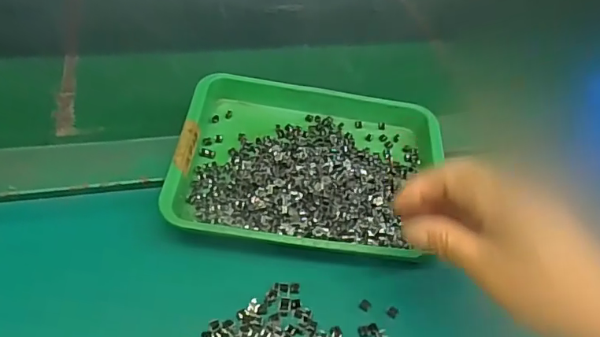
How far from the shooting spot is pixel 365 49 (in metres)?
0.571

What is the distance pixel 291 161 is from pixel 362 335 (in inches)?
5.77

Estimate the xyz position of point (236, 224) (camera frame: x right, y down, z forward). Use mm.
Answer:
(-46, 41, 364)

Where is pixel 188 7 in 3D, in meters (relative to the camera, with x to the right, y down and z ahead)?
(-0.134, -0.194, 0.601)

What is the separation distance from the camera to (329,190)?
38.1 cm

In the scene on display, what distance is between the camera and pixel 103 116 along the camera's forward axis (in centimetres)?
46.3

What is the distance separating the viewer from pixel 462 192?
265 millimetres

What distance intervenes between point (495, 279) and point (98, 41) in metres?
0.465

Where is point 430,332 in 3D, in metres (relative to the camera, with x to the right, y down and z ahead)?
(0.086, 0.108, 0.328)

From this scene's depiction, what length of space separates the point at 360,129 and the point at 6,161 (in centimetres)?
29.0

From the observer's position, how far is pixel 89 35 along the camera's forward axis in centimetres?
54.4

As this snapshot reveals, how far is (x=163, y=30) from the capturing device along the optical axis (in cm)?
56.3

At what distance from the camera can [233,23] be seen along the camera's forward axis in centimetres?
59.7

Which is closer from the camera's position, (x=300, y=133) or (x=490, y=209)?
(x=490, y=209)

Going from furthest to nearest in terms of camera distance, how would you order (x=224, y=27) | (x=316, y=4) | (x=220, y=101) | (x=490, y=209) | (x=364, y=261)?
(x=316, y=4) > (x=224, y=27) > (x=220, y=101) > (x=364, y=261) > (x=490, y=209)

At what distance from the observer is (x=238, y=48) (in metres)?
0.573

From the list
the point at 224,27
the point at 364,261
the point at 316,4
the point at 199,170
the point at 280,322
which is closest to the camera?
the point at 280,322

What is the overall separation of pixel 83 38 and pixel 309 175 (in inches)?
12.55

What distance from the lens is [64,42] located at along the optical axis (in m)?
0.531

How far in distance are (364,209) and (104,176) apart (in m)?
0.208

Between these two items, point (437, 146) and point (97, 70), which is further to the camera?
point (97, 70)

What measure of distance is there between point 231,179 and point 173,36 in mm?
245

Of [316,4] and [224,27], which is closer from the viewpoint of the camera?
[224,27]
